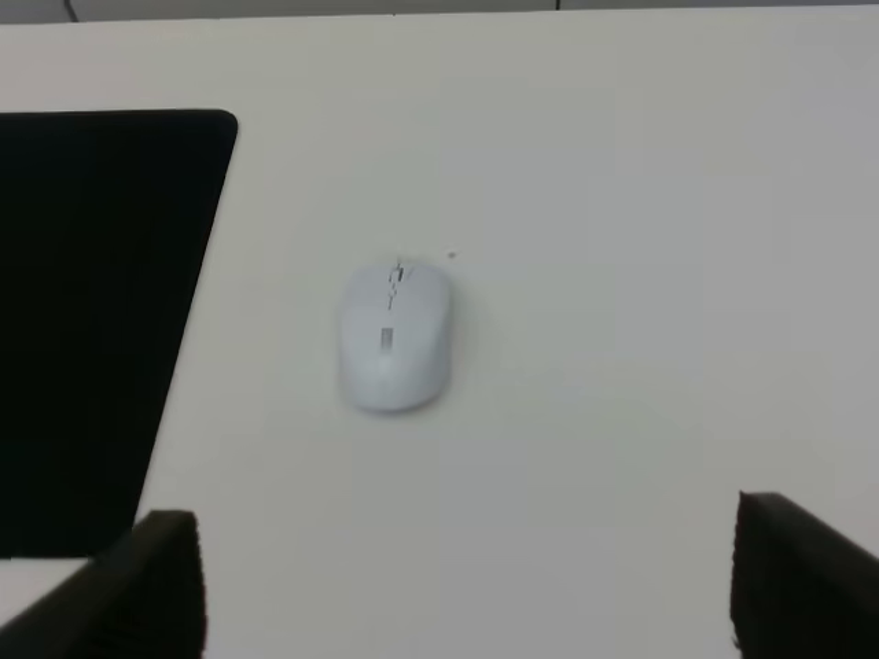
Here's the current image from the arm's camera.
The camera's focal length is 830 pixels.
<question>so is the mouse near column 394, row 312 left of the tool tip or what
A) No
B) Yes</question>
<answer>B)</answer>
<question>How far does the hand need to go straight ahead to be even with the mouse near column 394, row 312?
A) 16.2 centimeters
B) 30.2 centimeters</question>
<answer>B)</answer>
